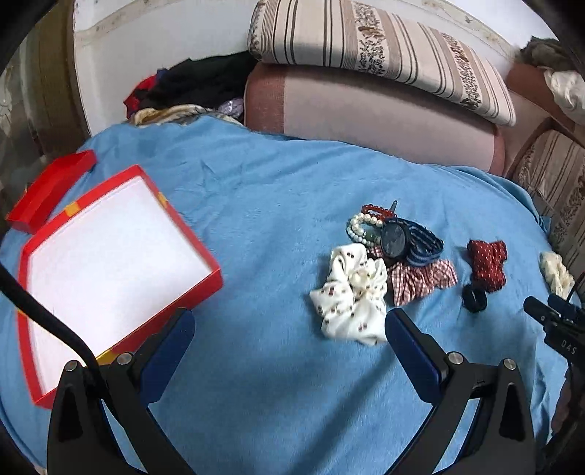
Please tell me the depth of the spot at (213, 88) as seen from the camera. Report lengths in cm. 47 centimetres, roughly.
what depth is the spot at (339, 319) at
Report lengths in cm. Approximately 16 centimetres.
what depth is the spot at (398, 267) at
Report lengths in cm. 21 centimetres, roughly.
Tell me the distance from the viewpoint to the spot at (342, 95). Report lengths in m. About 0.41 metres.
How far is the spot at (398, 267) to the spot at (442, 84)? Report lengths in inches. It's about 18 inches.
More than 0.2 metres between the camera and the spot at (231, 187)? Yes.
